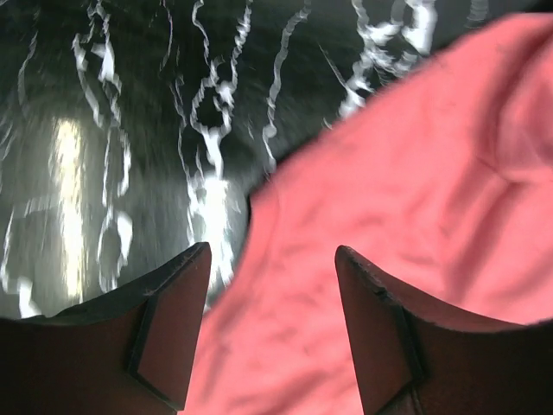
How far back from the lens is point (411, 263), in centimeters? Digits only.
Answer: 28.9
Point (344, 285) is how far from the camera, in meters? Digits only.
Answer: 0.144
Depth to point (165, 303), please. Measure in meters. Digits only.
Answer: 0.092
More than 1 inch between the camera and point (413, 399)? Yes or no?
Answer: Yes.
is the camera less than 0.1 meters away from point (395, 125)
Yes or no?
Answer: No.
